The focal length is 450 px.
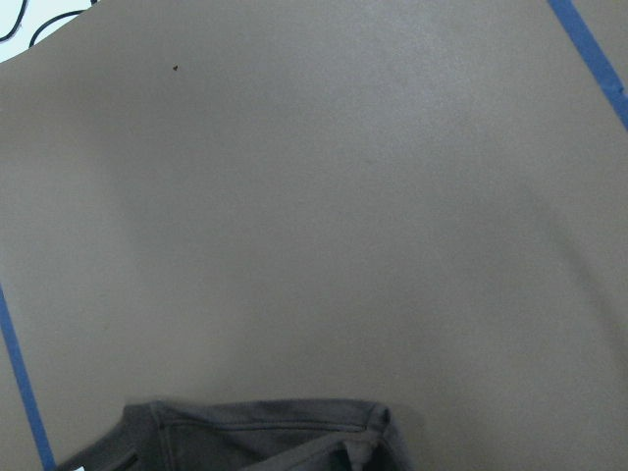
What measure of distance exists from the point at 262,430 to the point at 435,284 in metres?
0.127

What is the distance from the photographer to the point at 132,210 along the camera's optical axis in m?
0.297

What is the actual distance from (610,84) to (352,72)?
13.7 centimetres

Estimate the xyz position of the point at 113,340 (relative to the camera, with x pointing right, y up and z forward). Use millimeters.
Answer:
(-129, -69, 291)

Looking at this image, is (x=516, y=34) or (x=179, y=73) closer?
(x=516, y=34)

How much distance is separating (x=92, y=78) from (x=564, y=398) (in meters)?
0.349

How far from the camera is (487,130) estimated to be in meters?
0.247

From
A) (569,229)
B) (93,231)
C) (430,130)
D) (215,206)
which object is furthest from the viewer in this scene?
(93,231)

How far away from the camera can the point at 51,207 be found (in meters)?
0.313

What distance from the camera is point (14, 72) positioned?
33.2 cm

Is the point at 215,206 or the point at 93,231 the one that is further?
the point at 93,231

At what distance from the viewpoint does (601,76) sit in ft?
0.772

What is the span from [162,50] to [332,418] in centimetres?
25.6

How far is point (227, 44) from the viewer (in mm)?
292

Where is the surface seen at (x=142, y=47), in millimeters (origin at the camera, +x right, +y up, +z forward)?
(-117, 127, 308)

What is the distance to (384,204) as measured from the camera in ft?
0.841

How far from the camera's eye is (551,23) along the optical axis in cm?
24.4

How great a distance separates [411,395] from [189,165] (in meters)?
0.191

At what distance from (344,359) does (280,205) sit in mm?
96

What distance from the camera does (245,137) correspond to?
0.282 metres

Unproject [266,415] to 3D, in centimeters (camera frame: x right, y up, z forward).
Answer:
(-2.8, -10.3, 25.7)

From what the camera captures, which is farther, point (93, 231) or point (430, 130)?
point (93, 231)

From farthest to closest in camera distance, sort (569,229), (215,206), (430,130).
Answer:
(215,206) > (430,130) > (569,229)
